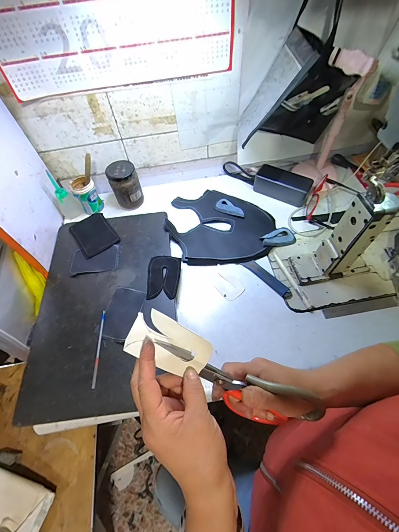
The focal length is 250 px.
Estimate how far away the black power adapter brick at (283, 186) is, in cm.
58.0
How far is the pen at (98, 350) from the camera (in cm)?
41.4
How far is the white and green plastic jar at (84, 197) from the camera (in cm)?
59.1
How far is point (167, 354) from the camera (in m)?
0.241
